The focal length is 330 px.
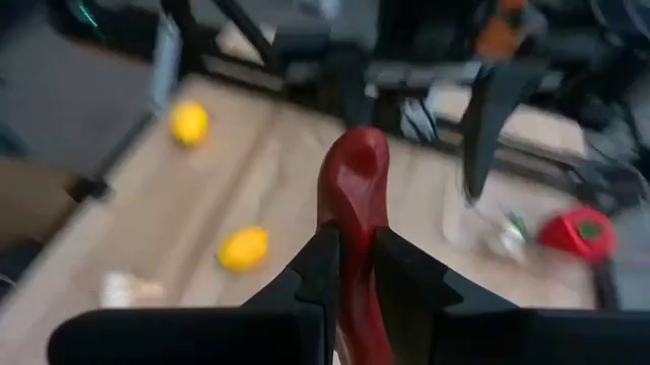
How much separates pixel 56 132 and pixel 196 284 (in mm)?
1499

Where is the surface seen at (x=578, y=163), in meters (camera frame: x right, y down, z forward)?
(0.437, -0.035, 0.573)

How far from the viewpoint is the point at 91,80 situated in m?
1.62

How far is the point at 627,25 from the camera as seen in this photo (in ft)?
5.27

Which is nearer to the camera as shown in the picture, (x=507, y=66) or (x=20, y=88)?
(x=507, y=66)

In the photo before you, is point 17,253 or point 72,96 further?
point 72,96

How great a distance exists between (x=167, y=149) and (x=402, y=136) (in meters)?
0.39

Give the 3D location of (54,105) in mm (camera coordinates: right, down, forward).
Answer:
(-1264, -359, 1510)

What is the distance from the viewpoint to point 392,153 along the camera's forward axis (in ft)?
1.85

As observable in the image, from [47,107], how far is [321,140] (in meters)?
1.61

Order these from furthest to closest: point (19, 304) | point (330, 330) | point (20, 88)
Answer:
point (20, 88), point (19, 304), point (330, 330)

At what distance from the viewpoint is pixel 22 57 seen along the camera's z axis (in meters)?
1.65

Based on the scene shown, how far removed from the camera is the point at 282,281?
0.224ft

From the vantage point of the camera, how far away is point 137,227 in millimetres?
440

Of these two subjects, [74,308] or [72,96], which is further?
[72,96]

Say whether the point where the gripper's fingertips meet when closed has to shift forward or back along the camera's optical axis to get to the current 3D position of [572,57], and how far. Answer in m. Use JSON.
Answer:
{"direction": "forward", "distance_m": 0.068}

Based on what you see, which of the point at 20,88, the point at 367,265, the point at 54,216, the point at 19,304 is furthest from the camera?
the point at 20,88

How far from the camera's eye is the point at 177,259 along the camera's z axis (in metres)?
0.42

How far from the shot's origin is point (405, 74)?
0.20 metres

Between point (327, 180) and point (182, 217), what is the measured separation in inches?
15.94

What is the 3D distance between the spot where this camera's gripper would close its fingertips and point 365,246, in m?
0.007

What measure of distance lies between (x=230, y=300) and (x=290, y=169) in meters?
0.21

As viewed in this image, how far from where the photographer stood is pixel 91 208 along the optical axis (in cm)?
44.6

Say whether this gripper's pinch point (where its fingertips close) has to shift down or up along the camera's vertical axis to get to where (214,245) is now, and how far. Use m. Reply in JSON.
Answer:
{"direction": "down", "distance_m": 0.065}

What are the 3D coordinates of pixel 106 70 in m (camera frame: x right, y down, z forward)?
(-1.133, -0.578, 1.671)

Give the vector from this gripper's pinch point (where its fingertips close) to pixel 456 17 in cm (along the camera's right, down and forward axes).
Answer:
(6.3, -11.4, 8.0)

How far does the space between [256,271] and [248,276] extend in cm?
1.2
